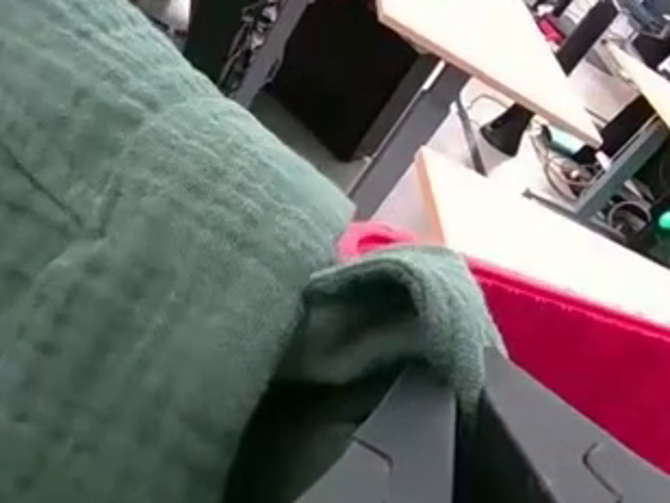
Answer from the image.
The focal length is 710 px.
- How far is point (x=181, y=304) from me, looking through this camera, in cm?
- I'd say 10.9 cm.
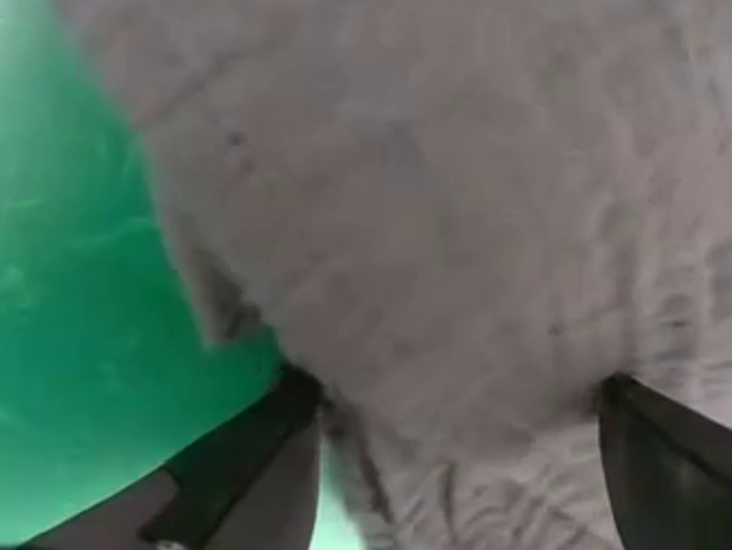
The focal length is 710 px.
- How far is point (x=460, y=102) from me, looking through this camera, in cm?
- I'd say 9.4 cm.
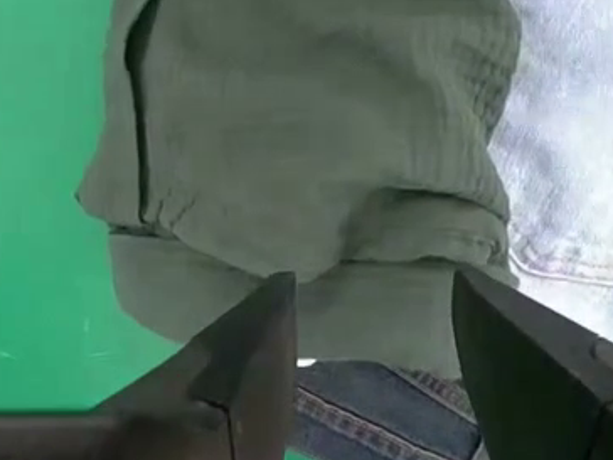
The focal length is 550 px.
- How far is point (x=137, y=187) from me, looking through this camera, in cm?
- I'd say 22.0 cm.
